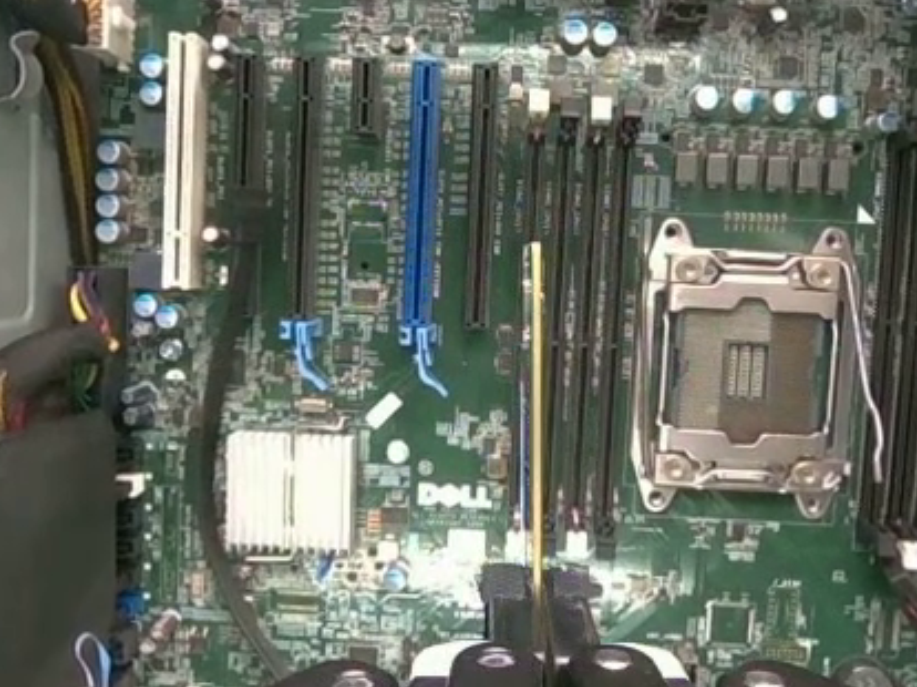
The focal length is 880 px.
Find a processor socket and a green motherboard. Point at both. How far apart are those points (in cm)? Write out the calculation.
Processor socket: pixel (743, 391), depth ≈ 30.5 cm
Green motherboard: pixel (723, 579), depth ≈ 31.4 cm
Difference across the image ≈ 6.9 cm
Depth difference = 31.4 - 30.5 = 0.9 cm
Straight-line distance = sqrt(difference across the image^2 + depth difference^2) = sqrt(6.9^2 + 0.9^2) = 7.0 cm
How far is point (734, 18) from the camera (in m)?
0.30
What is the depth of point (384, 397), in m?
0.31
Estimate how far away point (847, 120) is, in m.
0.30
